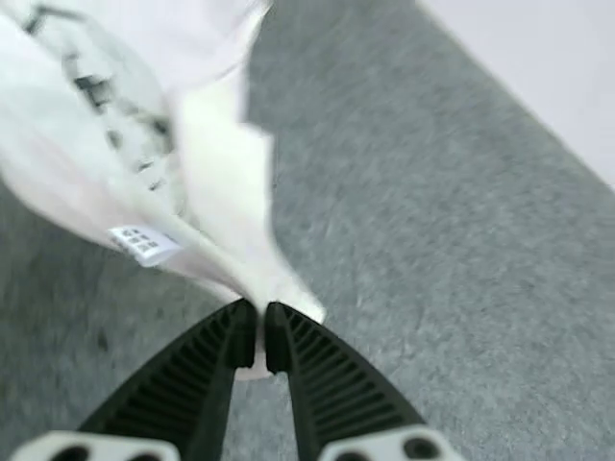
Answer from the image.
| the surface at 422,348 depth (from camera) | 0.32 m |
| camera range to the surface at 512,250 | 0.38 m |
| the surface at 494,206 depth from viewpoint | 0.39 m |
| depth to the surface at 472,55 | 0.45 m |
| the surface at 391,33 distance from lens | 0.43 m |
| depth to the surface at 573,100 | 0.42 m |
